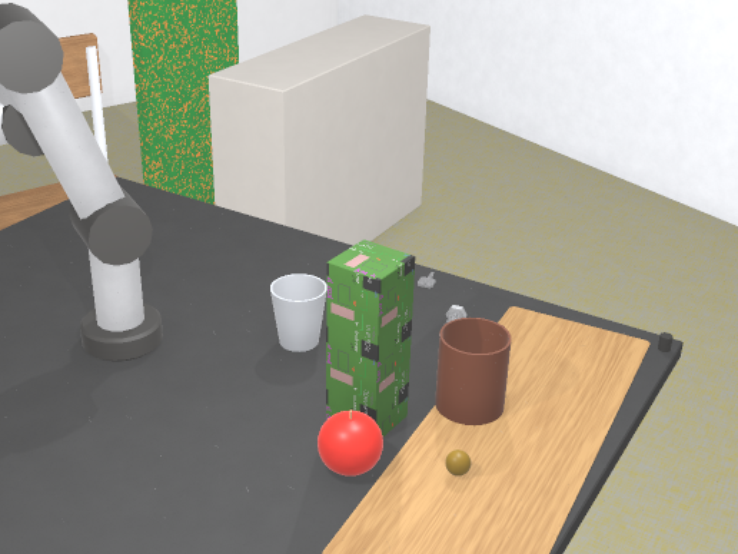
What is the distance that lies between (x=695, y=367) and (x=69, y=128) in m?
2.125

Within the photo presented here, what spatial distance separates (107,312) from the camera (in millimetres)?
1309

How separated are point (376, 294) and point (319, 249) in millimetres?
550

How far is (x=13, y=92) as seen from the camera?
1135mm

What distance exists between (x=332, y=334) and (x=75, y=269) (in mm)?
577

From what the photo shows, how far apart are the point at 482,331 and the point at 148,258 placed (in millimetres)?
604

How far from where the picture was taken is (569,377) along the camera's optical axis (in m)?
1.312

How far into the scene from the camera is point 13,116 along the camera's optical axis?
1177mm

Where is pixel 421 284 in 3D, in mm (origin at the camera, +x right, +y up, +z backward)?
(79, -11, -1520)

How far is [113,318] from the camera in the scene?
1312 millimetres

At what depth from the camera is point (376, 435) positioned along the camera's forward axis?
43.66 inches

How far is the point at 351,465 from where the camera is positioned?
109.7 centimetres

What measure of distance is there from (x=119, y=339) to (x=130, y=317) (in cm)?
3.5

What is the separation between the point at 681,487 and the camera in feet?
7.752

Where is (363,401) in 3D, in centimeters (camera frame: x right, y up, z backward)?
(-0.6, -14.4, -116.0)

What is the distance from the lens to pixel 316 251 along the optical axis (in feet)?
5.305

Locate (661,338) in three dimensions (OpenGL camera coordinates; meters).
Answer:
(0.399, -0.084, -1.370)
